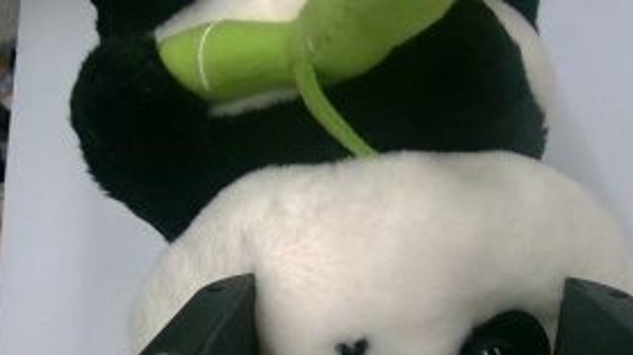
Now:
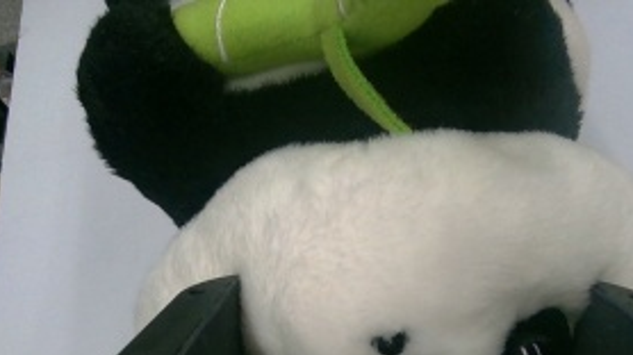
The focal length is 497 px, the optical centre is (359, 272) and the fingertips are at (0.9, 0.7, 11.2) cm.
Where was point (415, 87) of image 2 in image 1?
[384, 112]
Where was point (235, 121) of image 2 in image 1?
[218, 145]
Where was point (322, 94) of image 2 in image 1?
[300, 116]
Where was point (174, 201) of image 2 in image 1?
[164, 219]
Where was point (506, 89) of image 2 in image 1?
[467, 114]
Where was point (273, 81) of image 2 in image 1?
[253, 107]
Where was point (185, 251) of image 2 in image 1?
[171, 264]
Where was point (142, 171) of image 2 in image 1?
[132, 193]
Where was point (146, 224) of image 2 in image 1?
[143, 236]
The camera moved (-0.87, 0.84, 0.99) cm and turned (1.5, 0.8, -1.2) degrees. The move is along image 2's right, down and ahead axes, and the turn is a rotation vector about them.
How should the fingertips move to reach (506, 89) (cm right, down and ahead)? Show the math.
Same point in image 1: (467, 114)
Lens distortion: small
Corrected for the turn = (467, 114) rotated by (-1.5, -0.8, 1.2) degrees = (462, 131)
Shift in x = 462 - 506 = -44 px
Pixels from centre = 462 - 359 = 103 px
Depth = (focal length * move right - pixels from centre * move ahead) / shift = (497 * (-0.87) - 103 * 0.99) / (-44) = (-432.39 - 101.97) / (-44) = -534.36 / (-44) = 12.1 cm
Right of the camera = (x - centre x) * depth / focal length = (506 - 359) * 12.1 / 497 = 3.6 cm
Down from the camera = (y - centre y) * depth / focal length = (89 - 272) * 12.1 / 497 = -4.5 cm
From the fingertips = (right, down, depth) - fingertips = (3.6, -4.5, 12.1) - (0.9, 0.7, 11.2) = (2.7, -5.2, 0.9) cm
Between the fingers? no
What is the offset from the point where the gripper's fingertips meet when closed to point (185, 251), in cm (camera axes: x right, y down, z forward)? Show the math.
Same point in image 1: (171, 264)
Lens distortion: small
Corrected for the turn = (171, 264) rotated by (-1.5, -0.8, 1.2) degrees = (163, 273)
Shift in x = 163 - 185 = -22 px
Pixels from centre = 163 - 359 = -196 px
Depth = (focal length * move right - pixels from centre * move ahead) / shift = (497 * (-0.87) - (-196) * 0.99) / (-22) = (-432.39 - (-194.04)) / (-22) = -238.35 / (-22) = 10.8 cm
Right of the camera = (x - centre x) * depth / focal length = (185 - 359) * 10.8 / 497 = -3.8 cm
Down from the camera = (y - centre y) * depth / focal length = (251 - 272) * 10.8 / 497 = -0.5 cm
From the fingertips = (right, down, depth) - fingertips = (-3.8, -0.5, 10.8) - (0.9, 0.7, 11.2) = (-4.7, -1.2, -0.4) cm
Between the fingers? maybe
